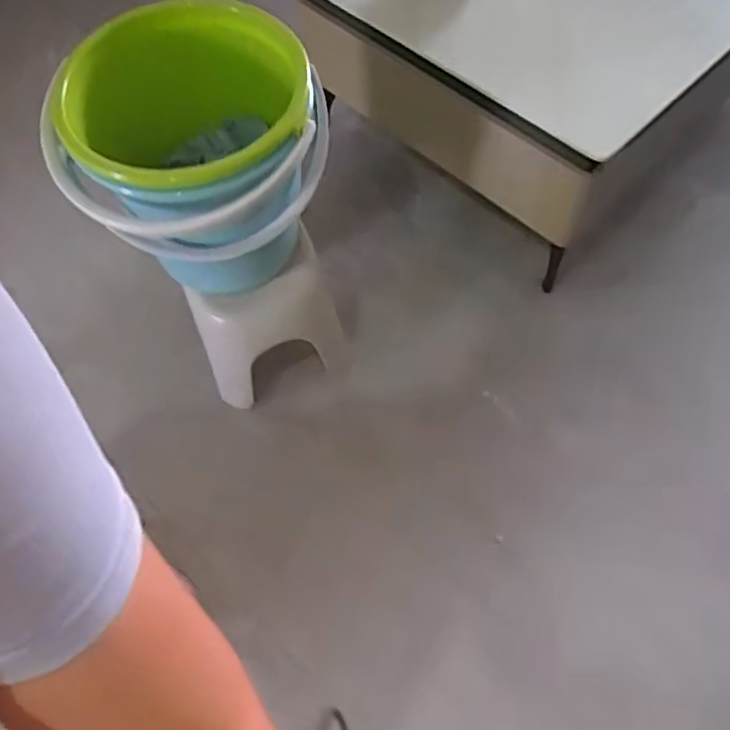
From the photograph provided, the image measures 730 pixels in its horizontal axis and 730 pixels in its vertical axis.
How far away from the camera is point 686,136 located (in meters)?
1.213

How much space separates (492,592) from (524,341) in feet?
1.868

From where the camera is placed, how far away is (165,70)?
104.0 cm

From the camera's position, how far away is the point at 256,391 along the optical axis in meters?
1.280

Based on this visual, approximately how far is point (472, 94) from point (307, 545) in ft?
2.703

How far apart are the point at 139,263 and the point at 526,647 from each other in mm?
902

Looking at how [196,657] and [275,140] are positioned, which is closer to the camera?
[196,657]

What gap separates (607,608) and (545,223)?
0.640m

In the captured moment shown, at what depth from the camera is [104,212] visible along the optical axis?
33.41 inches

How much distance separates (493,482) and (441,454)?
105 mm

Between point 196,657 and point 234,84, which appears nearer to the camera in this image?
point 196,657

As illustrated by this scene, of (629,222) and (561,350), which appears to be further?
(561,350)

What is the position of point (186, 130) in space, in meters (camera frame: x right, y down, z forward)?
(-0.283, -0.371, 1.064)

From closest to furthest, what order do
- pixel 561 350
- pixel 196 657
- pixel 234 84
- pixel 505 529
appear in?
1. pixel 196 657
2. pixel 234 84
3. pixel 505 529
4. pixel 561 350

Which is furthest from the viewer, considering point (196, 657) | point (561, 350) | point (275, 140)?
point (561, 350)

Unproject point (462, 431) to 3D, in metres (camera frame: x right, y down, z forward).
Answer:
(0.179, 0.122, 1.277)

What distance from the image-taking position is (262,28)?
0.915 m

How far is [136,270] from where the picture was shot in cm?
116.7

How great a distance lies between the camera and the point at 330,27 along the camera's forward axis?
4.320 feet

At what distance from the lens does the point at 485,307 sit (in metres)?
1.501

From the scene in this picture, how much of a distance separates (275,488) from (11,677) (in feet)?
3.403

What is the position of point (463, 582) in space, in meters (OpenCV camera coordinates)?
(0.167, 0.370, 1.190)

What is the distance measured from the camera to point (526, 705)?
109.1 centimetres
